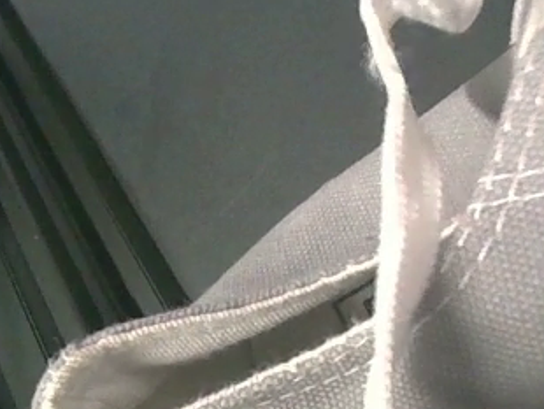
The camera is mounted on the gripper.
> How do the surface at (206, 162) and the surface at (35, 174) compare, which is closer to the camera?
the surface at (206, 162)
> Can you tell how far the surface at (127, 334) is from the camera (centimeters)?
9.4 centimeters
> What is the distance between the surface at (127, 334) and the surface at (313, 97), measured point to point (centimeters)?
11.0 centimeters
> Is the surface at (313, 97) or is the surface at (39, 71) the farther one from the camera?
the surface at (39, 71)
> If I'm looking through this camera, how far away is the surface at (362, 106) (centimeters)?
17.8 centimeters
